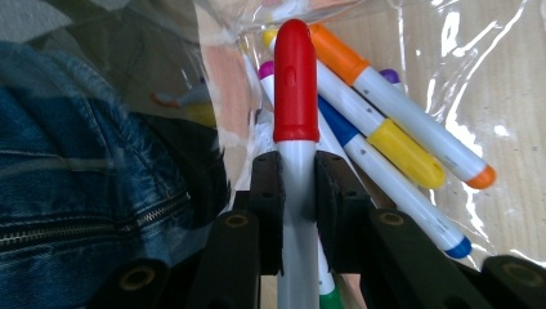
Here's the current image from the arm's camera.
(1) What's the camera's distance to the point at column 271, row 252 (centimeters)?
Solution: 7.3
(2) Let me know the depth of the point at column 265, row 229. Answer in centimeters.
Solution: 7.2
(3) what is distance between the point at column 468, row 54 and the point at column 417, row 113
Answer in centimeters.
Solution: 5.9
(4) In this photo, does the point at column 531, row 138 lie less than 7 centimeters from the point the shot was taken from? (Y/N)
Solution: N
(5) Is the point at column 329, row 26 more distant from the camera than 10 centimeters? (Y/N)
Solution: Y
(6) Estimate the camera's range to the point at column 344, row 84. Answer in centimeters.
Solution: 16.2
